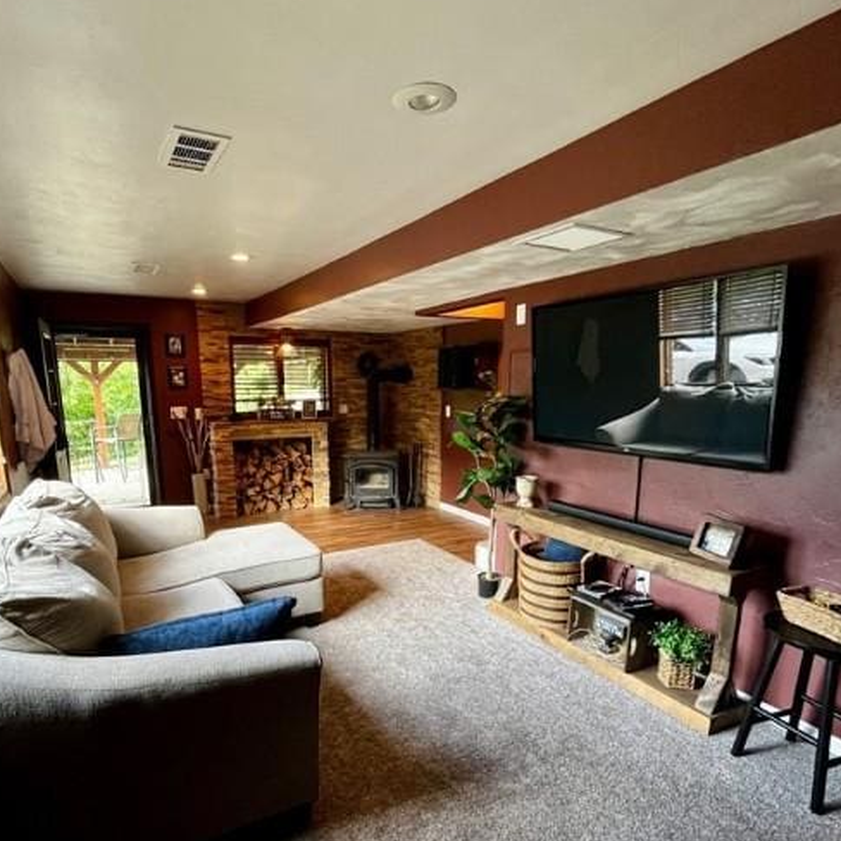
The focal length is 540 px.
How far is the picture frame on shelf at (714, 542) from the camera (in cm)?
234.4
